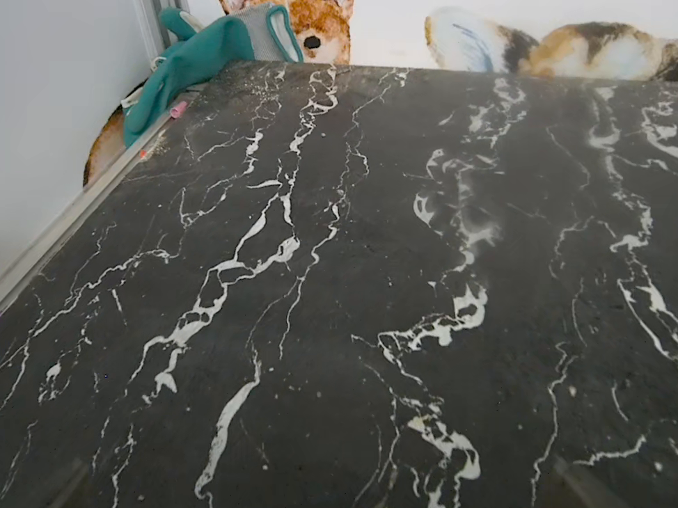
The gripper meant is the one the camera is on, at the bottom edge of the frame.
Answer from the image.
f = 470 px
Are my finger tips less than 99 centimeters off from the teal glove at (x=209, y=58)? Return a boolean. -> true
